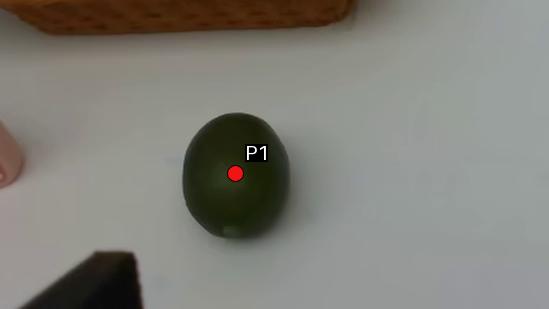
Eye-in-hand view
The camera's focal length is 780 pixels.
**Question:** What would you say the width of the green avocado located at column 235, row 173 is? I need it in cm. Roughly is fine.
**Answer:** 6 centimeters

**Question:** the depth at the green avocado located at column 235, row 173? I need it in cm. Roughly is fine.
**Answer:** 41 centimeters

